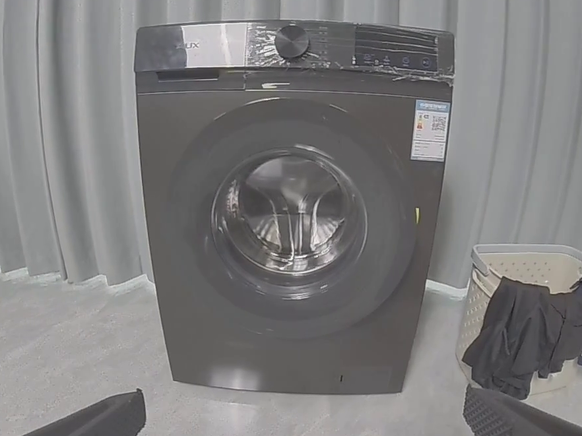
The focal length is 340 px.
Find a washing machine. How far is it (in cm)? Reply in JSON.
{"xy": [295, 144], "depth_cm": 61.6}
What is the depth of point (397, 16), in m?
1.030
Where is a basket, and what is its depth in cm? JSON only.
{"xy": [555, 266], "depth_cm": 90.3}
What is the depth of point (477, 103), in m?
1.102
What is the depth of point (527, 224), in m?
1.273
